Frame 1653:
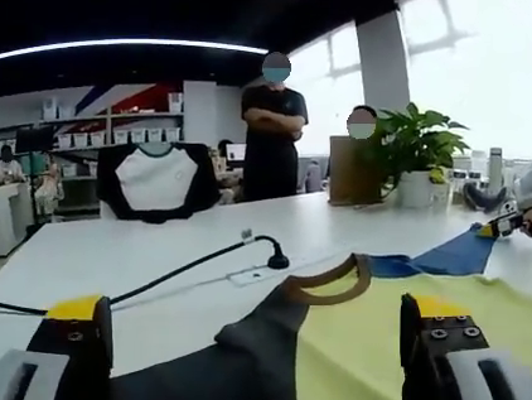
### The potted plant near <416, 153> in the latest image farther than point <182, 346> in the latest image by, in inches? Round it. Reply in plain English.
From the viewpoint, the potted plant near <416, 153> in the latest image is farther than point <182, 346> in the latest image by approximately 21 in.

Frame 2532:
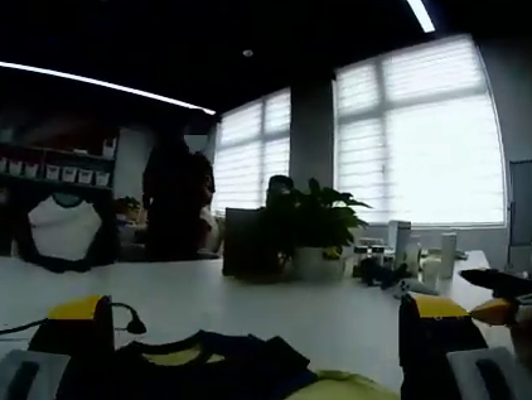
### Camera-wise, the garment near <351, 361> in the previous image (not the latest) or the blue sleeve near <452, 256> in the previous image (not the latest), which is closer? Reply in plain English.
Between the garment near <351, 361> in the previous image (not the latest) and the blue sleeve near <452, 256> in the previous image (not the latest), the lens is nearest to the garment.

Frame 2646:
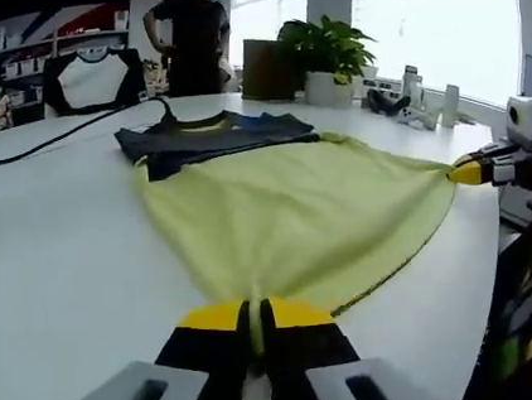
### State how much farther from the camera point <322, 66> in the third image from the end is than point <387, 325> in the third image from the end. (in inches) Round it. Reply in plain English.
How much farther point <322, 66> in the third image from the end is than point <387, 325> in the third image from the end from the camera: 124 in.

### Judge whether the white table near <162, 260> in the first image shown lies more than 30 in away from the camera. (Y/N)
N

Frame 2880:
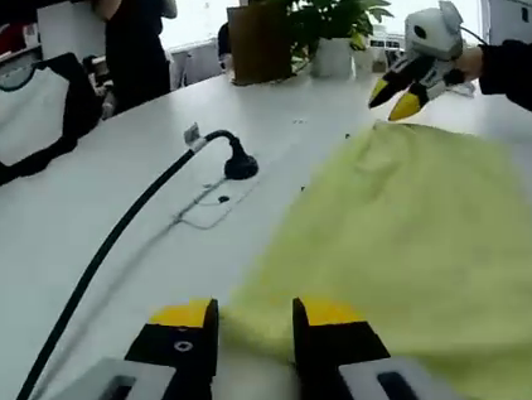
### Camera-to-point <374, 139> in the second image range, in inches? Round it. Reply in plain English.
The depth of point <374, 139> in the second image is 96 in.

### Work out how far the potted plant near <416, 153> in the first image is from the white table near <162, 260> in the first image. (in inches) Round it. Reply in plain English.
The segment joining the potted plant near <416, 153> in the first image and the white table near <162, 260> in the first image has a length of 32 in.

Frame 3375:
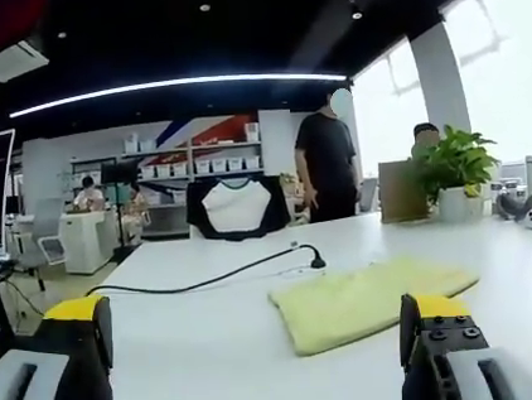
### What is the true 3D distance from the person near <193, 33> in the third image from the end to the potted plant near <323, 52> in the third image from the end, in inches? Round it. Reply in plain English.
The vector from the person near <193, 33> in the third image from the end to the potted plant near <323, 52> in the third image from the end has a length of 43 in.

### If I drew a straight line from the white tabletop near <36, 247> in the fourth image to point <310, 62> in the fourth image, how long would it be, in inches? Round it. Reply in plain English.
As the crow flies, the white tabletop near <36, 247> in the fourth image to point <310, 62> in the fourth image is 34 in.

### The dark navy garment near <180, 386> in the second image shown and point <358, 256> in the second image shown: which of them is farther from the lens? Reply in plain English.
Of the dark navy garment near <180, 386> in the second image shown and point <358, 256> in the second image shown, the more remote from the camera is point <358, 256> in the second image shown.

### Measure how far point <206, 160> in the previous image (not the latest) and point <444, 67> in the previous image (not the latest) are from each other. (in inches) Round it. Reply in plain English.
The real-world distance between point <206, 160> in the previous image (not the latest) and point <444, 67> in the previous image (not the latest) is approximately 14 in.

